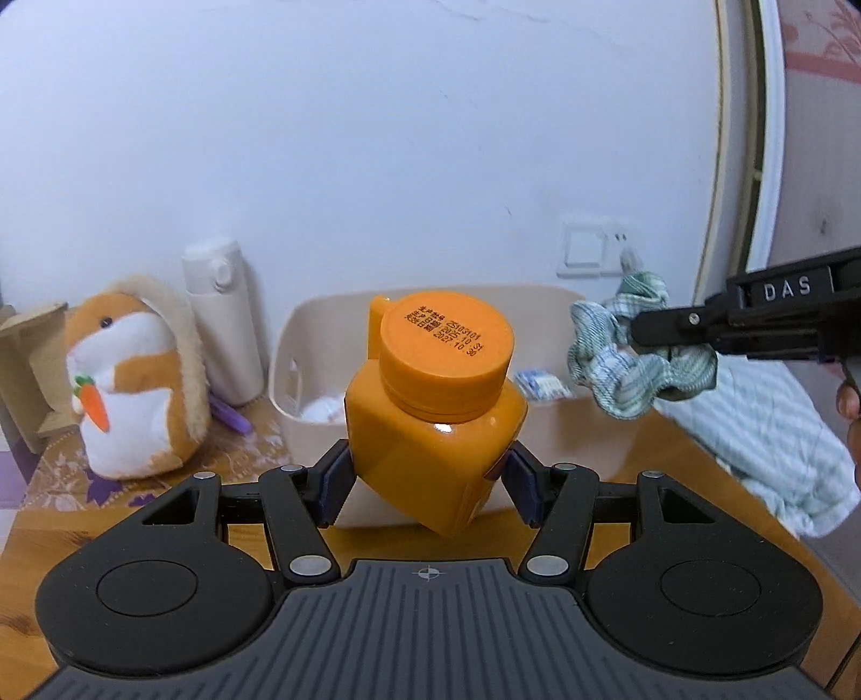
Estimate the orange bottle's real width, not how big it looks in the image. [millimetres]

50 millimeters

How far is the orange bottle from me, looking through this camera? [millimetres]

101 millimeters

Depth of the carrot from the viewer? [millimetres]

240 millimeters

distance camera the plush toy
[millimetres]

262 millimeters

